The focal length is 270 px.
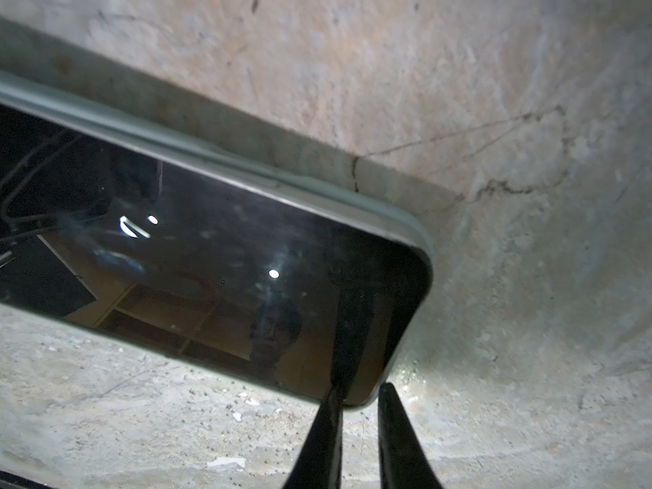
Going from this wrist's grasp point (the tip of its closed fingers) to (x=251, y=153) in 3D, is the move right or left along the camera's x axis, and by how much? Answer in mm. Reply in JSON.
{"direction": "left", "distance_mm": 31}

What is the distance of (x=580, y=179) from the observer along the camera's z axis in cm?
6.3

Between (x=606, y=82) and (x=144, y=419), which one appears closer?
(x=606, y=82)

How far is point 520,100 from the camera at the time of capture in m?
0.060

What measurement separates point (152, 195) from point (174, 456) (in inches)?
5.33

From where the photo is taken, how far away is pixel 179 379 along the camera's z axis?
0.125 m

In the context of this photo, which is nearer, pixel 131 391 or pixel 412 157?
pixel 412 157

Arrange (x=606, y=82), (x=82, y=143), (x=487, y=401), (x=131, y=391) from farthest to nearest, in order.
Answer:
1. (x=131, y=391)
2. (x=487, y=401)
3. (x=82, y=143)
4. (x=606, y=82)

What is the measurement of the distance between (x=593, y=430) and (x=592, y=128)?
0.351 ft

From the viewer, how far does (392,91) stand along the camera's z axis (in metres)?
0.065

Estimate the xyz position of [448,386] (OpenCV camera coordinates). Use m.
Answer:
(0.046, 0.050, 0.099)

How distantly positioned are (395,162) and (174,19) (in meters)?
0.062

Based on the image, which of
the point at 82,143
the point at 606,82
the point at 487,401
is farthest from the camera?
the point at 487,401

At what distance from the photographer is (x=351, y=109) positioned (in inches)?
2.71

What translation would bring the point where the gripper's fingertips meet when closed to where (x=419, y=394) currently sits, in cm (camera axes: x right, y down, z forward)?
(2.6, 0.5, 0.9)

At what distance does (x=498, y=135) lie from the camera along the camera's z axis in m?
0.064

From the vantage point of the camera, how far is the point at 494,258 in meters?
0.076

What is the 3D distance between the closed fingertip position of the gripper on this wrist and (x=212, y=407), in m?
0.071

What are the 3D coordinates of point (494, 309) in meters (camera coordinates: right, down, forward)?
(0.054, 0.020, 0.083)

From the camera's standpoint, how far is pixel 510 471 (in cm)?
11.1

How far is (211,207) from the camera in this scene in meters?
0.076

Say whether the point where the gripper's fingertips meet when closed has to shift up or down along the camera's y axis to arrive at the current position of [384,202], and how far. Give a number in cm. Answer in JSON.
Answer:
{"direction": "up", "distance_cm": 6.0}

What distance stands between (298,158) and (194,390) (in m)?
0.105

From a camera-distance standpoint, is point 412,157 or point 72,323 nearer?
point 412,157

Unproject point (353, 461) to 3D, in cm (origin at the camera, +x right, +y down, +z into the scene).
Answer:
(1.3, 9.3, 12.7)

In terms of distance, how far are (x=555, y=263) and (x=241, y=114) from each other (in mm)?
96

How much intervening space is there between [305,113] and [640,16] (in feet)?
0.248
